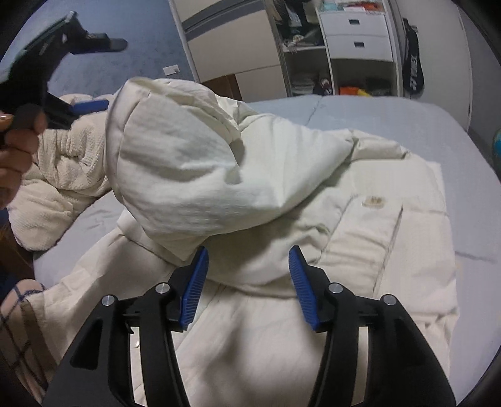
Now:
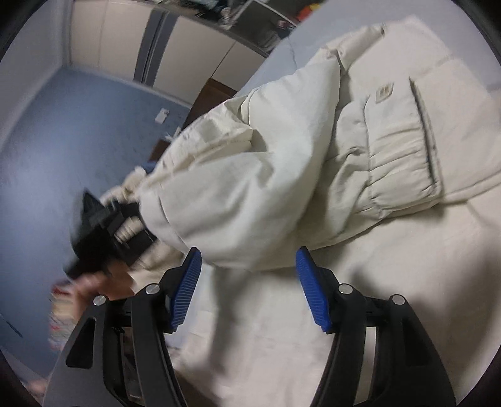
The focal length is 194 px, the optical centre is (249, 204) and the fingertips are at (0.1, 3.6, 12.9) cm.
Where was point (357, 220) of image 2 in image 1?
[284, 284]
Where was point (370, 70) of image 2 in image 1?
[371, 175]
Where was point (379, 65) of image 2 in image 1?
[382, 177]
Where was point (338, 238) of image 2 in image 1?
[253, 288]
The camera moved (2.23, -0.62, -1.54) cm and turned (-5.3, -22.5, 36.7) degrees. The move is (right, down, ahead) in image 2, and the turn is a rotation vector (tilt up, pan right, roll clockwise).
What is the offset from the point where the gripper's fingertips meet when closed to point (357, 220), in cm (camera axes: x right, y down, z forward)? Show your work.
Match in image 1: (284, 284)
Lens distortion: too large to triangulate
Depth by eye ≈ 15.2 cm
Right of the camera ≈ 9.5 cm
Down from the camera ≈ 1.4 cm
Offset = (right, down, depth) - fingertips = (9.5, 1.4, 15.2) - (0.1, 3.6, 12.9) = (9.4, -2.2, 2.3) cm
Would the fingertips close on that exact spot? no
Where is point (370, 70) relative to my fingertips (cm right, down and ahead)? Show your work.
Match in image 1: (371, 175)
Lens distortion: too large to triangulate
Depth by eye ≈ 16.3 cm
Right of the camera ≈ 15.1 cm
Down from the camera ≈ -16.9 cm
Offset = (right, down, depth) - fingertips = (15.1, -16.9, 16.3) - (0.1, 3.6, 12.9) = (15.0, -20.5, 3.4) cm
Would the fingertips close on that exact spot? no
